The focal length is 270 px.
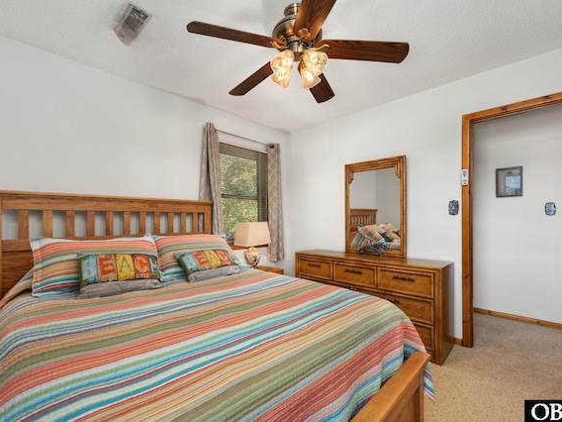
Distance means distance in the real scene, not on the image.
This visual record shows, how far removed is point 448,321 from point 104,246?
295 centimetres

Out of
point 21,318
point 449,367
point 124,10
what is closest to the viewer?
point 21,318

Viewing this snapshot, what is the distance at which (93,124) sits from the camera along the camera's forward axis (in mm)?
2360

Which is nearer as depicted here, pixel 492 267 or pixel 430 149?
pixel 430 149

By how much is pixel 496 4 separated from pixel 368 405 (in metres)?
2.38

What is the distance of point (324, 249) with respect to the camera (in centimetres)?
375

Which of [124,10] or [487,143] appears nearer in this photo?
[124,10]

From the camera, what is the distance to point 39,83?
212cm

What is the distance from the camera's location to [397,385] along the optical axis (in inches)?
44.3

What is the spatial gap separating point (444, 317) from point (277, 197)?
238 cm

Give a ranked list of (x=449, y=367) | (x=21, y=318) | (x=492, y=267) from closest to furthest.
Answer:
(x=21, y=318) < (x=449, y=367) < (x=492, y=267)

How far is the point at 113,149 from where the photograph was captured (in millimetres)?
2475

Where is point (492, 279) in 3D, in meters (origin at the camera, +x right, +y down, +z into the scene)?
(2.67, 0.87, 3.38)

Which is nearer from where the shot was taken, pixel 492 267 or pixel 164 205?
pixel 164 205

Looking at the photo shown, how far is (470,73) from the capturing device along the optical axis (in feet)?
8.26

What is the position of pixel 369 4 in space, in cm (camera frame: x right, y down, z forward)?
(55, -129, 168)

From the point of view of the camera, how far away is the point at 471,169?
8.41 ft

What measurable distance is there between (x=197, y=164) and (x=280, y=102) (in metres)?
1.19

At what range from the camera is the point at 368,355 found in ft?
3.66

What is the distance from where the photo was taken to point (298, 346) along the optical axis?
3.08ft

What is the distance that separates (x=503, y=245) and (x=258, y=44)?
3649 millimetres

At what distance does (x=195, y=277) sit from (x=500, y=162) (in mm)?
3786

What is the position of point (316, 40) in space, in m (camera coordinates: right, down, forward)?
(0.21, -1.03, 1.61)
